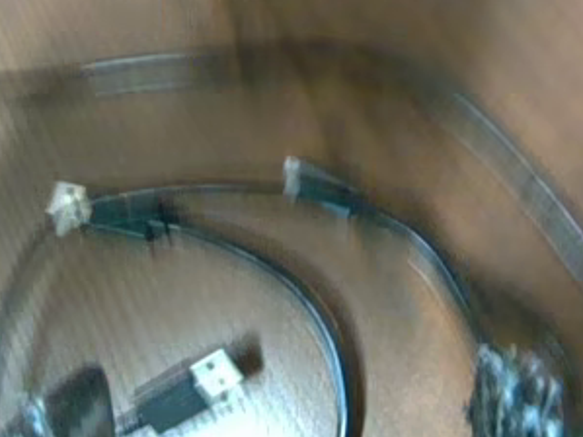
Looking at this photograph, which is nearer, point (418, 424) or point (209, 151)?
point (418, 424)

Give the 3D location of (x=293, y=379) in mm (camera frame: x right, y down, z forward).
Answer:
(1, 49, 197)

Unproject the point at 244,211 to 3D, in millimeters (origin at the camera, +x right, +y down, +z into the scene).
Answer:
(-16, -2, 211)

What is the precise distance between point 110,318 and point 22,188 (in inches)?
2.42

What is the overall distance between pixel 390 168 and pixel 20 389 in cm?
14.5

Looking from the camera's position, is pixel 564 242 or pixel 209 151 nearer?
pixel 564 242

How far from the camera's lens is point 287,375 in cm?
19.8

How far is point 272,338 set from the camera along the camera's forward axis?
0.201m

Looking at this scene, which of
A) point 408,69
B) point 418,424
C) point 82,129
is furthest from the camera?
point 82,129

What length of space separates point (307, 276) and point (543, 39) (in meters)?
0.107

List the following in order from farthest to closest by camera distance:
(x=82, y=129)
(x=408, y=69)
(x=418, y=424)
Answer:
(x=82, y=129) > (x=408, y=69) > (x=418, y=424)

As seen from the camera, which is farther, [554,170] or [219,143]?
[219,143]

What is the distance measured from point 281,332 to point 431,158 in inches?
2.86

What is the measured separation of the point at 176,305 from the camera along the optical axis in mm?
210

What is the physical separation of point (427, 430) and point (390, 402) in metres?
0.013

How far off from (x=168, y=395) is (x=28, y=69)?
13.6cm

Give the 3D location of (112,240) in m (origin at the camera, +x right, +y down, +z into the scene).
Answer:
(-0.062, 0.008, 0.219)

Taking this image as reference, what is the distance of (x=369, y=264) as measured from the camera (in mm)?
200

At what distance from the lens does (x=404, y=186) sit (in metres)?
0.202

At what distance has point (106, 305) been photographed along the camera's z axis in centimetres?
21.5

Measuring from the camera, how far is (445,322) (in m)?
0.191

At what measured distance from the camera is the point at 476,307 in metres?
0.191

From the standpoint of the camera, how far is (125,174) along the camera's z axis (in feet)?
0.731
